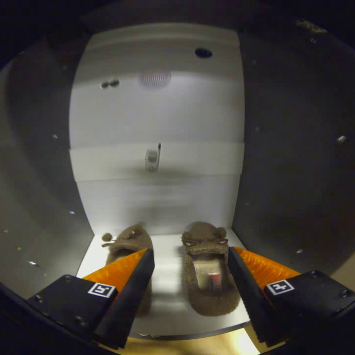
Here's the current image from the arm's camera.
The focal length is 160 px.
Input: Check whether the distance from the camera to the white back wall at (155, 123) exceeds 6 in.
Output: Yep
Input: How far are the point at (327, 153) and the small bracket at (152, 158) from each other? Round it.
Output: 11 in
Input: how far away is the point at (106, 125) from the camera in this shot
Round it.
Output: 11 in
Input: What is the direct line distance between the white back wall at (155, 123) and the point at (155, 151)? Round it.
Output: 2 in
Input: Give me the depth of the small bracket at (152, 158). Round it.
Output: 12 in
